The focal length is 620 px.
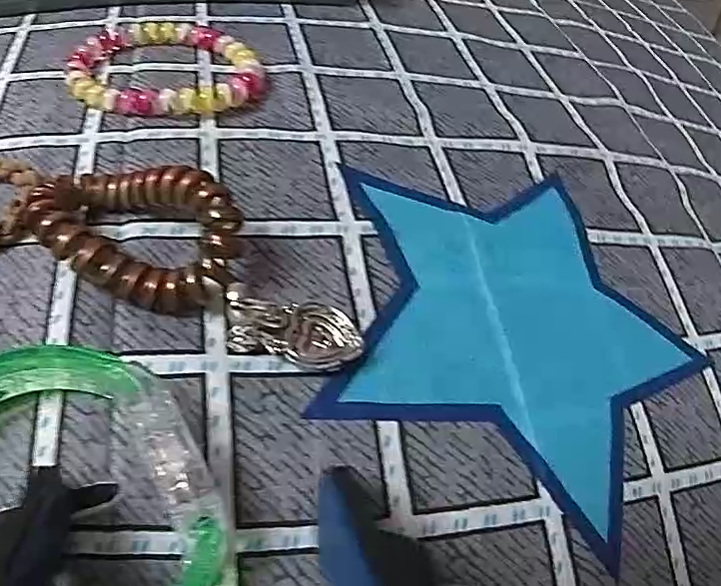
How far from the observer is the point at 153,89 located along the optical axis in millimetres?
200

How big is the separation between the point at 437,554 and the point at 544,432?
4.5 cm

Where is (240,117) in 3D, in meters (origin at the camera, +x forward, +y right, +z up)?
(0.200, -0.039, 0.060)

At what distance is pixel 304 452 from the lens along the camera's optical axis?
0.434ft

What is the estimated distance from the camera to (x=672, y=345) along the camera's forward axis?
0.183m

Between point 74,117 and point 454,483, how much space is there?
0.164 meters

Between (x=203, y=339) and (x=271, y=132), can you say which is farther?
(x=271, y=132)

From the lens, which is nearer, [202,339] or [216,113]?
[202,339]

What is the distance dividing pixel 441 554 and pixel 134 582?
2.58 inches

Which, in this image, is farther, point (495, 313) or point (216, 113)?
point (216, 113)

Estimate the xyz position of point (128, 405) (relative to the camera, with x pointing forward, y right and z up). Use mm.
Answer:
(117, -47, -23)

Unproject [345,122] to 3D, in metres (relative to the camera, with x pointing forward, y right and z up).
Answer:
(0.209, -0.004, 0.059)

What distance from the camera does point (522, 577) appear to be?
0.126 m

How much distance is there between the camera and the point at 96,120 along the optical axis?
0.187 meters

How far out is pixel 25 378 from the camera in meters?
0.120

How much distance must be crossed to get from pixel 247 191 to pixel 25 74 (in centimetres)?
10.6

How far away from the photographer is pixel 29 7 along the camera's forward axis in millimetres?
225

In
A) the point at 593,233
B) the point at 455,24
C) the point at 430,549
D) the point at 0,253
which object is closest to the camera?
the point at 430,549

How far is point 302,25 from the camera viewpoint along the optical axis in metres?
0.252

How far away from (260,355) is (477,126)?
13.1 cm

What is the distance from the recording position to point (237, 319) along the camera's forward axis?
0.476ft

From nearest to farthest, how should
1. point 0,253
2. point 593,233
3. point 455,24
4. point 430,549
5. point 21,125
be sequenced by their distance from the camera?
point 430,549 → point 0,253 → point 21,125 → point 593,233 → point 455,24
